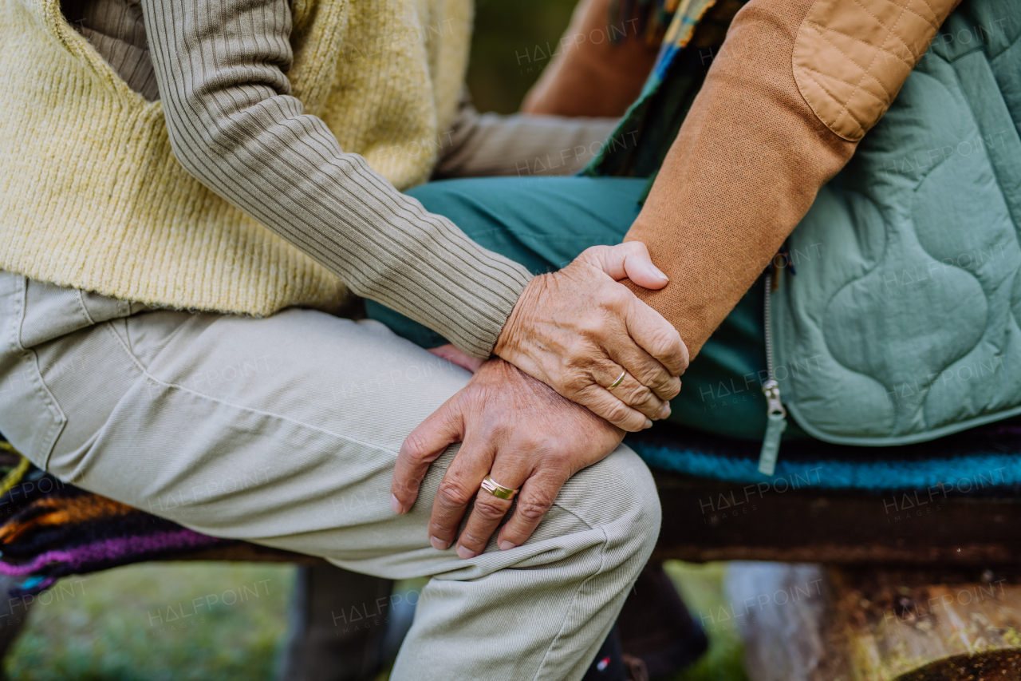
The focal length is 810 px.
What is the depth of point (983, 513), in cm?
70.6
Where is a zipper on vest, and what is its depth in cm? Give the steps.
Pixel: (771, 397)
Edges: (771, 263), (771, 473)
Apparent size = 473 - 263 = 210 px
True size: about 16.0 cm
Depth = focal length * true size / apparent size = 810 * 16.0 / 210 = 61.7 cm
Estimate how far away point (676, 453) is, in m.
0.679
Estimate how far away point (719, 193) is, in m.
0.556
